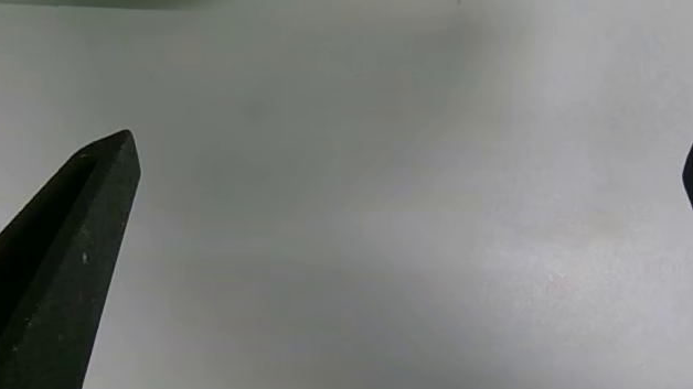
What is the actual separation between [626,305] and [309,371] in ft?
0.34

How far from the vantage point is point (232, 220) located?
8.92 inches

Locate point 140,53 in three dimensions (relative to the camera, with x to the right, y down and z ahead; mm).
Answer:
(-63, -43, 219)

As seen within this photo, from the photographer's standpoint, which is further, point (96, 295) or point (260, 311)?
point (260, 311)

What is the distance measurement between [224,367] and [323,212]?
0.06 m

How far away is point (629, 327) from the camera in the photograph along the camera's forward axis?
22.8cm

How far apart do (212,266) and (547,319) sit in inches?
4.25

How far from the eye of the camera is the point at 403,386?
23.5cm

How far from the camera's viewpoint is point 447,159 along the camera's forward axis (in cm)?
22.1

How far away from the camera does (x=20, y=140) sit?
0.22m

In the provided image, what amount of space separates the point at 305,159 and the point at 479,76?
0.192ft

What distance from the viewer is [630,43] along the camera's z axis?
0.21 metres

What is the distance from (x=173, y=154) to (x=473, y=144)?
0.304 ft

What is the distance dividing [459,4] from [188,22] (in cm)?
8.1

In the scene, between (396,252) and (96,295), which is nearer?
(96,295)

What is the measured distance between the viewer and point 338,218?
0.23 m

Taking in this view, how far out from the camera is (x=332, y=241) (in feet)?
0.74

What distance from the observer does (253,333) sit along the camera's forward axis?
233mm

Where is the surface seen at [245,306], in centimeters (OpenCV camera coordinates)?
(-3.3, 3.6, 23.1)

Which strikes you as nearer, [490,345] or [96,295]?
[96,295]

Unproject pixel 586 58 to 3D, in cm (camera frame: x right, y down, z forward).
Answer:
(7.2, -4.1, 21.5)
